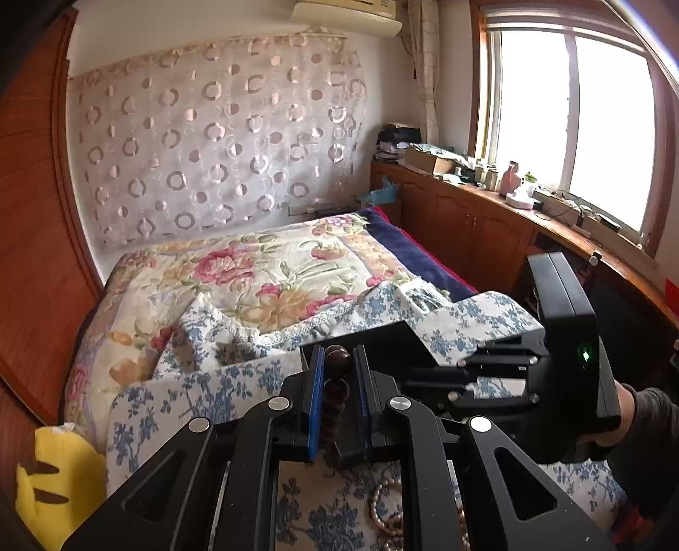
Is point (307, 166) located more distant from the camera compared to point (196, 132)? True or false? True
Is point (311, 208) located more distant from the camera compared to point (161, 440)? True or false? True
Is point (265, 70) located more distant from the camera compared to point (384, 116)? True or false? False
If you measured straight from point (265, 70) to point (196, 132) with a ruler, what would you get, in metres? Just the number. 0.67
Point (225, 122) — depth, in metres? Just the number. 1.45
